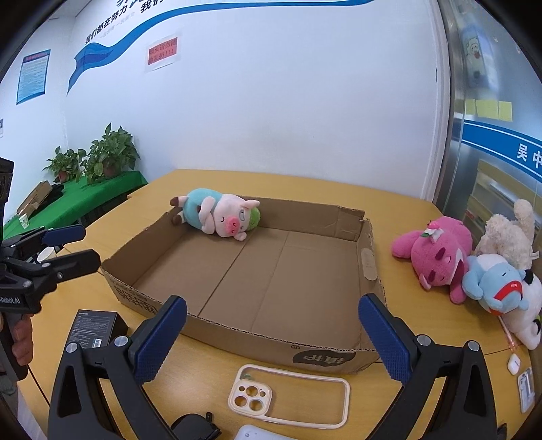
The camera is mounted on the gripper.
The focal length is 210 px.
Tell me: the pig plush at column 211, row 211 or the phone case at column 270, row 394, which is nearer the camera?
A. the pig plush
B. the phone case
B
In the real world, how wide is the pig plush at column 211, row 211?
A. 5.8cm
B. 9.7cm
B
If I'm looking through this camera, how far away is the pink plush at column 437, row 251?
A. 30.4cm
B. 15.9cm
A
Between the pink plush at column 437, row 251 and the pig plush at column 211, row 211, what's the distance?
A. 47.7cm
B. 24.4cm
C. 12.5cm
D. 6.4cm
A
